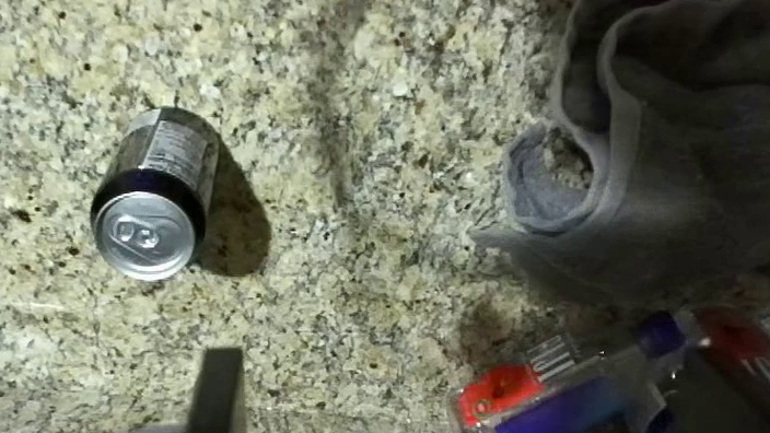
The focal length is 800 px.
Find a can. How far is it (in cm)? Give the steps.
Location: (149, 211)
Opposite edges: (108, 169), (206, 216)
Span in the image = sqrt((206 - 108)^2 + (216 - 169)^2) = 109 px
True span ≈ 5.8 cm
Distance from the camera = focal length * true span / span in the image = 800 * 5.8 / 109 = 42.6 cm
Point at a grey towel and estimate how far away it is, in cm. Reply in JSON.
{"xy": [751, 107], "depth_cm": 46.9}
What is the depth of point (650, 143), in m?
0.428
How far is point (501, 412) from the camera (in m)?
0.602
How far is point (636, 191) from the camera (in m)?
0.434
